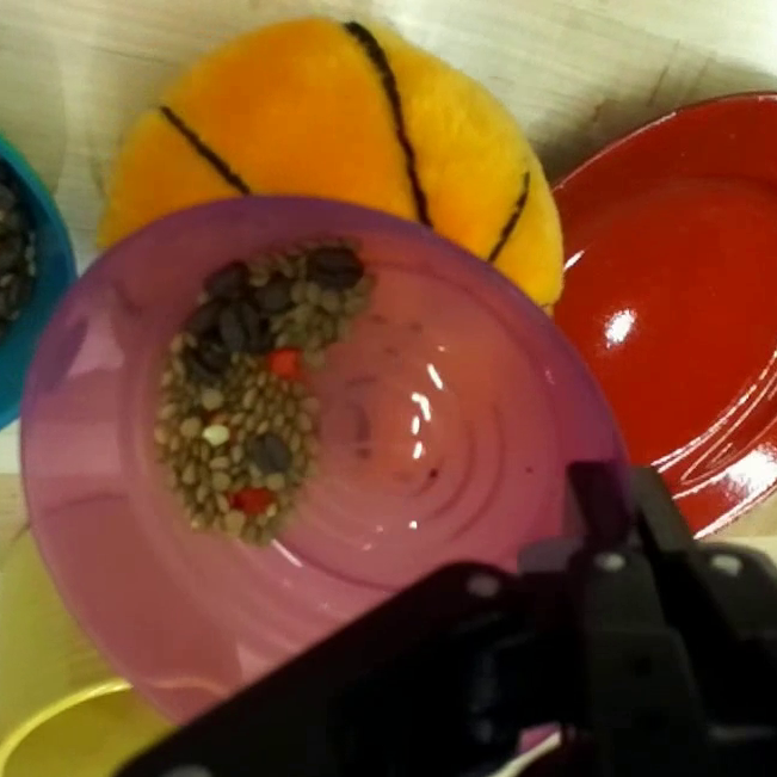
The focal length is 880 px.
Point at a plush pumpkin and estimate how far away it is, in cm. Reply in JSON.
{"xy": [319, 111], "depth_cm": 22.5}
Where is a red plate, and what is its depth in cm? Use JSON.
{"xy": [738, 216], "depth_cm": 38.0}
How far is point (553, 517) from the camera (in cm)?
18.6
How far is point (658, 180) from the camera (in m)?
0.35
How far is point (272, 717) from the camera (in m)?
0.09
